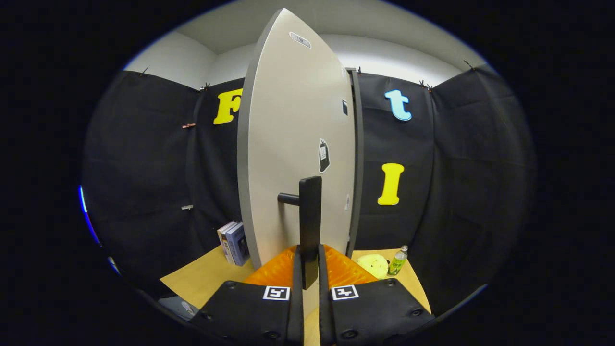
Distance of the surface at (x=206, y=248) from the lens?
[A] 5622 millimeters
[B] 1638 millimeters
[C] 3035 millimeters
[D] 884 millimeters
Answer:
[D] 884 millimeters
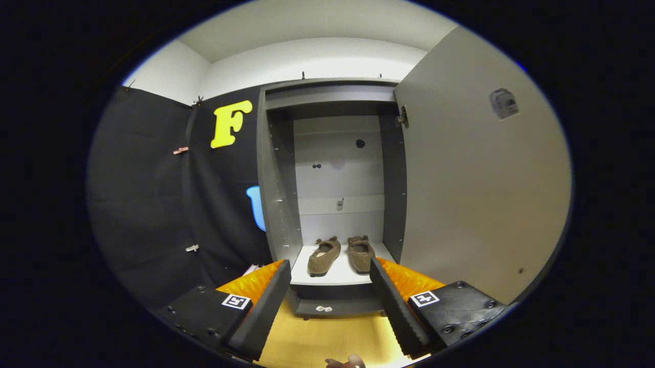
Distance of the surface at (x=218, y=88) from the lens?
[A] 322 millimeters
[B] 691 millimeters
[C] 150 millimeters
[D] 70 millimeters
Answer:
[B] 691 millimeters
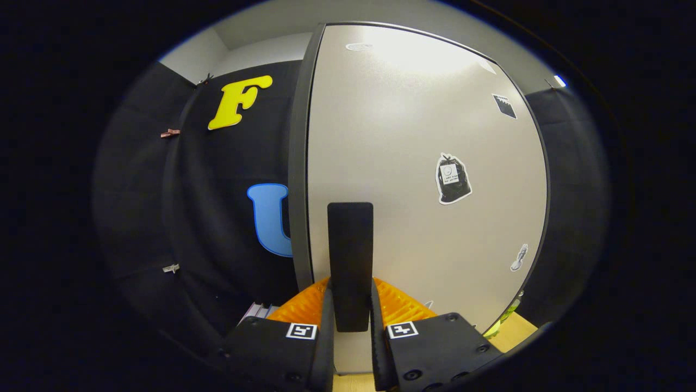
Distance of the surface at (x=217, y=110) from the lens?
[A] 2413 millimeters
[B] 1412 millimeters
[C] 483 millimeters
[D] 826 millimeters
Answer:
[C] 483 millimeters
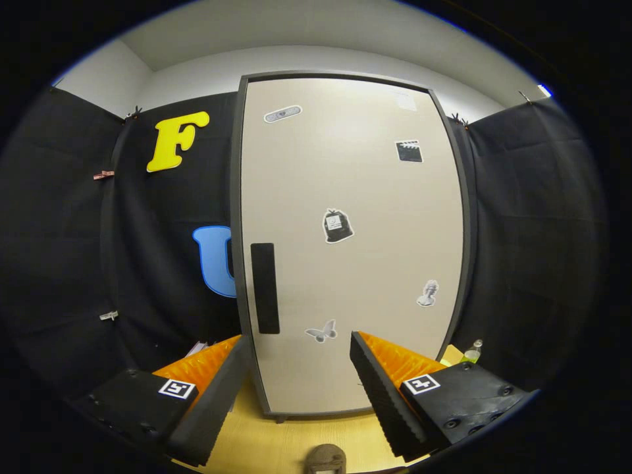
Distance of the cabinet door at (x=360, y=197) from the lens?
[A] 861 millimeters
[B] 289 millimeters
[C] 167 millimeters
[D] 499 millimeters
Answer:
[B] 289 millimeters
